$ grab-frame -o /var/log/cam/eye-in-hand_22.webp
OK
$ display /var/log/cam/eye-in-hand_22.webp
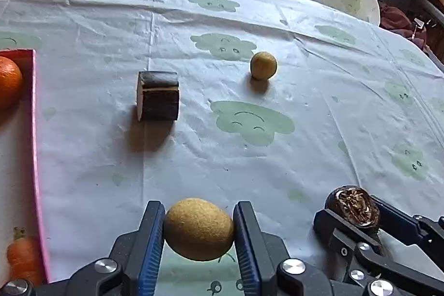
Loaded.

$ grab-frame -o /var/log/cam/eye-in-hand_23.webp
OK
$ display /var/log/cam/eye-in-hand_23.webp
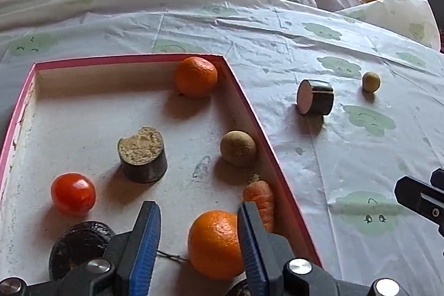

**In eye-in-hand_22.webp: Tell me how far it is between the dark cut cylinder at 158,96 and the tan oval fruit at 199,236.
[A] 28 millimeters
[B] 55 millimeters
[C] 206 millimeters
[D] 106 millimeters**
[D] 106 millimeters

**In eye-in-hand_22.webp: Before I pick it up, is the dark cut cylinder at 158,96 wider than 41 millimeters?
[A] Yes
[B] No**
[B] No

